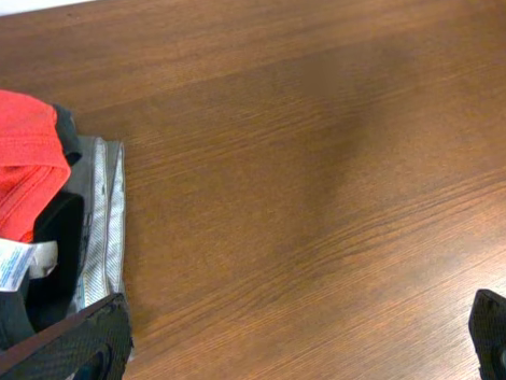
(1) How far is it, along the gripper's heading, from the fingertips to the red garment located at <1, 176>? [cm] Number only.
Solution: 15.8
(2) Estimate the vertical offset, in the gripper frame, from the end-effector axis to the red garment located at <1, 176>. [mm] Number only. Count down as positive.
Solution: 31
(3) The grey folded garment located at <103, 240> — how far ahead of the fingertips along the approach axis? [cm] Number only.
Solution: 20.2
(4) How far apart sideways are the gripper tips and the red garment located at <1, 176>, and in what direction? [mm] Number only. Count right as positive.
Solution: -219
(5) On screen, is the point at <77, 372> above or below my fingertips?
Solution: below
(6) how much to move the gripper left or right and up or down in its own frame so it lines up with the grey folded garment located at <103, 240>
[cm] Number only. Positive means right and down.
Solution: [-18.9, 11.8]
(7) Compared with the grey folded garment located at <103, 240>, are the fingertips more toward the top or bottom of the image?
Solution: bottom
